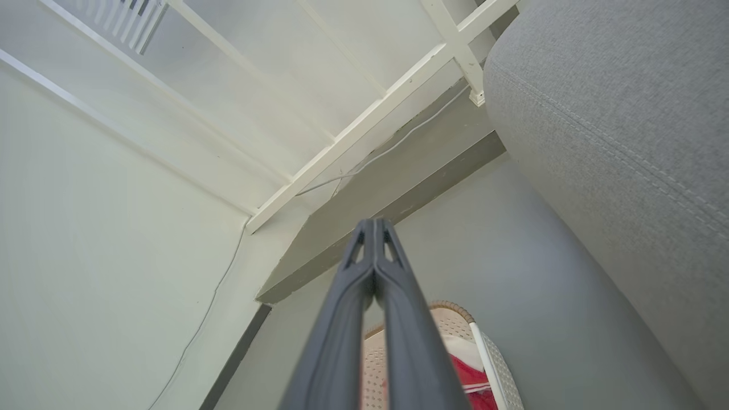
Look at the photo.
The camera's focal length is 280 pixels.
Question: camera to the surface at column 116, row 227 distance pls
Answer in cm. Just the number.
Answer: 74.7

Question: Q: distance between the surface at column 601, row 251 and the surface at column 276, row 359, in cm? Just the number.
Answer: 86.7

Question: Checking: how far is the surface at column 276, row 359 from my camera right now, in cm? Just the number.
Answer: 82.9

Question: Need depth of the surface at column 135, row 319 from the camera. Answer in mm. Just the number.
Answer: 784

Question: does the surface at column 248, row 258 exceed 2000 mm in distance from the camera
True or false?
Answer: False

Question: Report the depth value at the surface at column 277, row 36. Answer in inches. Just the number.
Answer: 30.8

